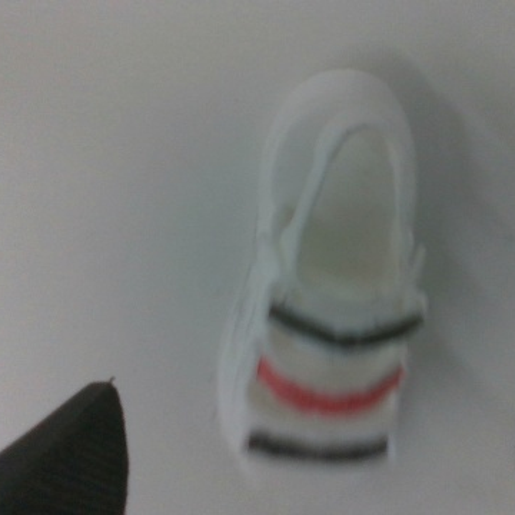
From the fingertips, the distance to the shoe at (324, 322) comes to 4.8 centimeters.
